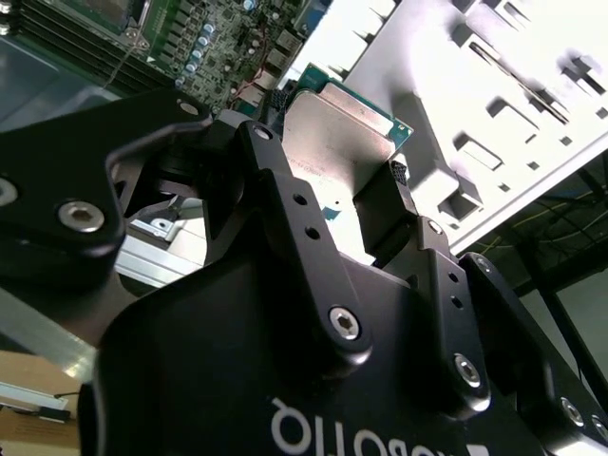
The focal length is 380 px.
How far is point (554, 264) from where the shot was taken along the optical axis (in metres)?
1.665

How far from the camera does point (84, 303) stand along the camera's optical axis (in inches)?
2.51

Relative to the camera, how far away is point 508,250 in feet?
5.477

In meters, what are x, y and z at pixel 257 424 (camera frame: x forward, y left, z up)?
(0.057, 0.007, -0.030)

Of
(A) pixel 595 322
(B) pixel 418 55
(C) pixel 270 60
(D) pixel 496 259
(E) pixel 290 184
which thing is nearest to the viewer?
(E) pixel 290 184

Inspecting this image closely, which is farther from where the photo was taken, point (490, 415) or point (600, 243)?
point (600, 243)

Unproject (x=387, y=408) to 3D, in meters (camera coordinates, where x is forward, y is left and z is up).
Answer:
(0.070, -0.016, -0.034)

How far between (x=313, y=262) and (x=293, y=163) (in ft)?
0.267

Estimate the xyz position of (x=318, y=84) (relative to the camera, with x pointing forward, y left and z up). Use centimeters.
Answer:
(13.8, -0.6, 5.2)

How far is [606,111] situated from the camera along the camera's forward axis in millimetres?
390

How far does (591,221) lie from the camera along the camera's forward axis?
153.4 cm

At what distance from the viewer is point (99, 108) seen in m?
0.086

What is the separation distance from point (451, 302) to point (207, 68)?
33.5 cm

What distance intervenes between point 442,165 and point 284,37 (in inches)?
6.70

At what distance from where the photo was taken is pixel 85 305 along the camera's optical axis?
0.209 feet

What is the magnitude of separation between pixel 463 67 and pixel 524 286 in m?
1.781

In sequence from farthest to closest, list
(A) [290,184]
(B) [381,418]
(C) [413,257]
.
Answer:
(C) [413,257] > (A) [290,184] > (B) [381,418]

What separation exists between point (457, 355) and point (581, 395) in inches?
1.80

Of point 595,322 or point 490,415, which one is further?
point 595,322

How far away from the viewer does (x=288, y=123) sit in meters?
0.141

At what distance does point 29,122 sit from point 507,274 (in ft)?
6.363

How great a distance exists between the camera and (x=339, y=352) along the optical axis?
0.064 meters
